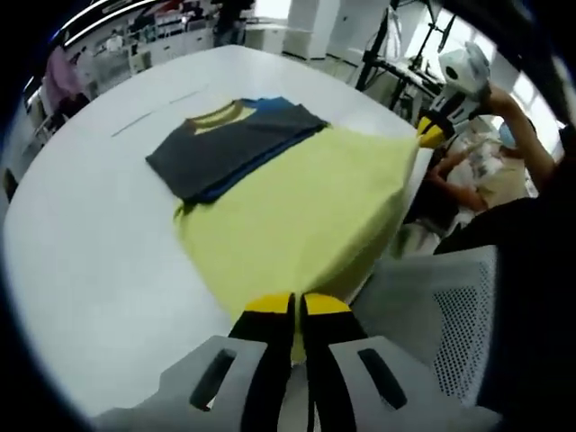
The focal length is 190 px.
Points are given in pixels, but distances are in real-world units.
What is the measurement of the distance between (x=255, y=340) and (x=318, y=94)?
56.8cm

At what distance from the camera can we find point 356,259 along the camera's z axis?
14.9cm

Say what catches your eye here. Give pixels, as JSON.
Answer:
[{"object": "yellow garment", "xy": [297, 207]}]

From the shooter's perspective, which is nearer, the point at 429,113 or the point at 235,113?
the point at 429,113

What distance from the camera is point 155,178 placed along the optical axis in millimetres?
243

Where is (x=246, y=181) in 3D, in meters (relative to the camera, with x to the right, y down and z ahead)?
(-0.069, -0.042, 0.258)

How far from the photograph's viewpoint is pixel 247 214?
0.226m

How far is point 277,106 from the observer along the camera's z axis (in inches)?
14.79

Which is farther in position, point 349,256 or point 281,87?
point 281,87

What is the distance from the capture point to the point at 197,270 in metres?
0.194

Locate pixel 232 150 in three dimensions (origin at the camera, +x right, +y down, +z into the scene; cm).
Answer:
(-10.1, -9.8, 28.5)

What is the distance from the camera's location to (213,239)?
21.2 centimetres

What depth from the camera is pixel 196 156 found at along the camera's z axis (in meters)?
0.268

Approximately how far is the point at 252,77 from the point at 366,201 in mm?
548

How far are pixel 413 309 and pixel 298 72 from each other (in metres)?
0.742

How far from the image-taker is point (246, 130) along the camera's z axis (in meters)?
0.319

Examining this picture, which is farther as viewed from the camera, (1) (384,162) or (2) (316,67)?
(2) (316,67)

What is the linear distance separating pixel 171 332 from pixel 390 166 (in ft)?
1.044
